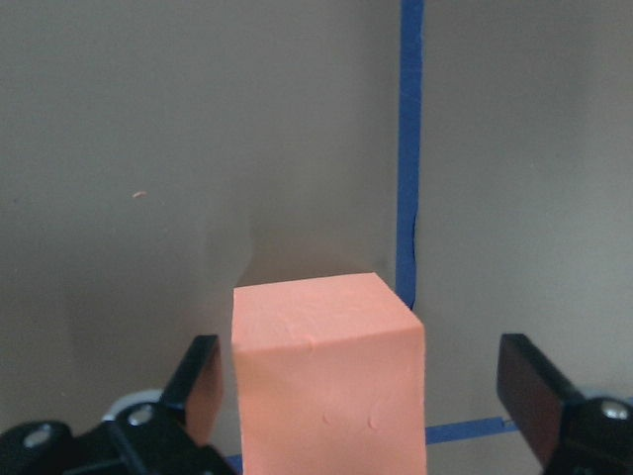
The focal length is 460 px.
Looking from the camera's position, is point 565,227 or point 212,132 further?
point 565,227

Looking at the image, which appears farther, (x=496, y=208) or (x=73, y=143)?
(x=496, y=208)

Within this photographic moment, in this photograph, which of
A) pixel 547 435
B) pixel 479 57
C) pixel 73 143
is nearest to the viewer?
pixel 547 435

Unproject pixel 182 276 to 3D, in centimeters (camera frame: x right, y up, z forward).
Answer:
(-6.0, -1.7, 19.5)

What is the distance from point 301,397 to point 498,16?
0.173 m

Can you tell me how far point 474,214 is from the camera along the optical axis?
0.213 metres

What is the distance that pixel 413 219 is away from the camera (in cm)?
20.8

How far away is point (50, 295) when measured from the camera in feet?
0.612

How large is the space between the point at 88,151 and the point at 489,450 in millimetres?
240

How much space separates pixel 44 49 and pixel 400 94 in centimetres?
13.7

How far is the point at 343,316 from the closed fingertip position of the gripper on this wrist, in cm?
1.2

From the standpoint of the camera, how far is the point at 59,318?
0.189m

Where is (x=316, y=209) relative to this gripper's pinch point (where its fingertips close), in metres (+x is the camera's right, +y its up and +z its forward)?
(-0.015, 0.050, 0.040)

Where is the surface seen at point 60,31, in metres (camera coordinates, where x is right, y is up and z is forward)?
(-0.096, 0.074, 0.167)

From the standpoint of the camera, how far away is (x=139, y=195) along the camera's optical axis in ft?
0.606

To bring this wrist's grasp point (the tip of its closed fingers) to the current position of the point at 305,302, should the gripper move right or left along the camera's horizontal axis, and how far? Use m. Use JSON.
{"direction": "left", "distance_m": 0.019}

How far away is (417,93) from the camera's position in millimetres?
196

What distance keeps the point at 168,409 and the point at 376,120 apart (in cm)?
13.8

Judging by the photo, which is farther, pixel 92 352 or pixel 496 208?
pixel 496 208

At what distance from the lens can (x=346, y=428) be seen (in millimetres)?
153

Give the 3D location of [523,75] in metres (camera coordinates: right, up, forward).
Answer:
(0.088, 0.070, 0.203)

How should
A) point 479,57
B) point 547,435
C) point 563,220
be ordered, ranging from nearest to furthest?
point 547,435 → point 479,57 → point 563,220

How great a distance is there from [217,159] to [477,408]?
0.178 meters

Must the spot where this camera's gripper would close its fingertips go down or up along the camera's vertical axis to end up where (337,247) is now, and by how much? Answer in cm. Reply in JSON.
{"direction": "up", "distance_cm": 3.3}

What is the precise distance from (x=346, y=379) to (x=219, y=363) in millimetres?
41

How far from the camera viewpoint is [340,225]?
20.2 centimetres

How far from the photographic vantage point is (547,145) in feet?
0.698
